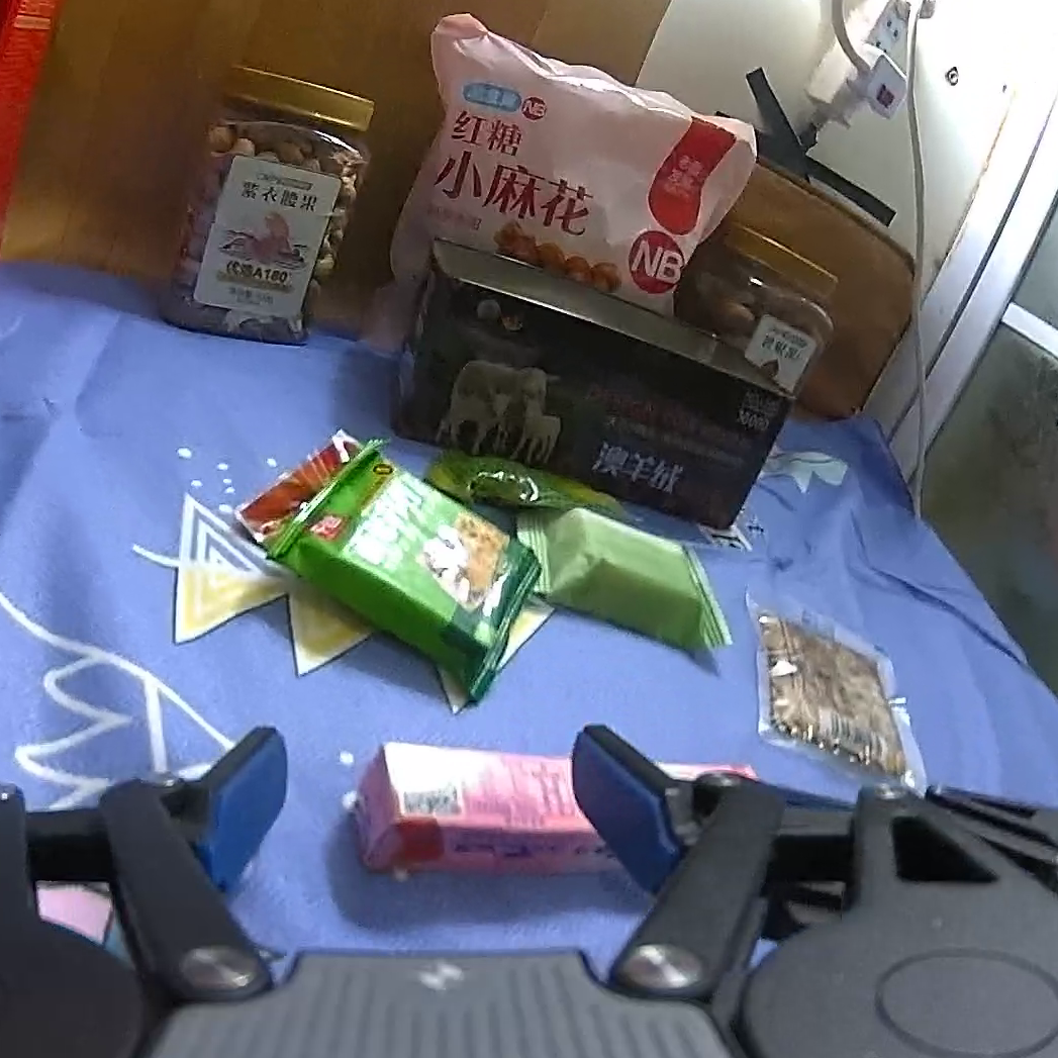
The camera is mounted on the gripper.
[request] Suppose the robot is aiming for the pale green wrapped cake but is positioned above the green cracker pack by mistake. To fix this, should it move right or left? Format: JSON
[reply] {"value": "right"}
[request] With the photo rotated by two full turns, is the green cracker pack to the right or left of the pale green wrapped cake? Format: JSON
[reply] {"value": "left"}
